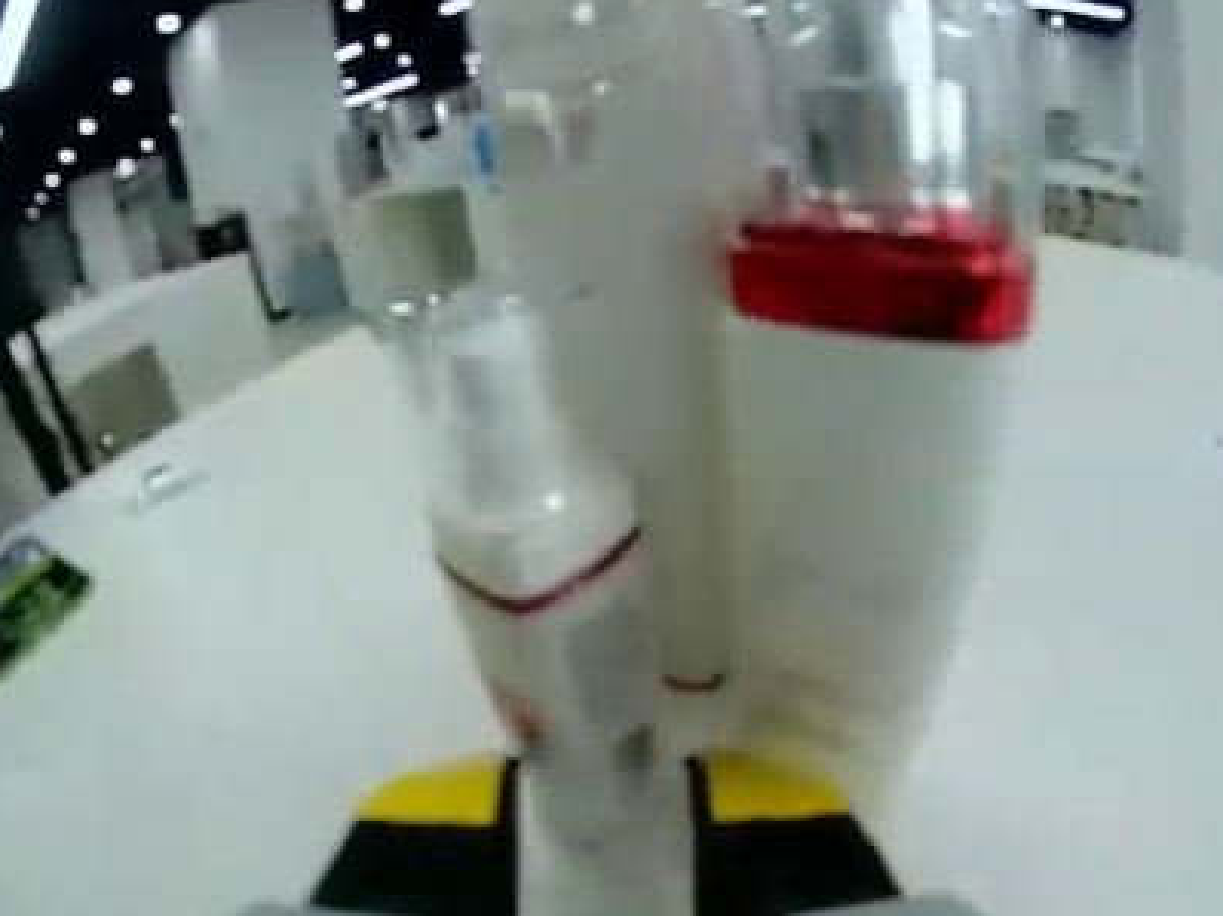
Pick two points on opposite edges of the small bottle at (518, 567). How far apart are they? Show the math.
Actual span ≈ 3.0 cm
Opposite edges: (447, 587), (643, 535)
Span in pixels = √((643 - 447)² + (587 - 535)²) = 203 px
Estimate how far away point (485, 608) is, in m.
0.09
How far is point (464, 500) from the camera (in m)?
0.09
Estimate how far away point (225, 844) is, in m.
0.13
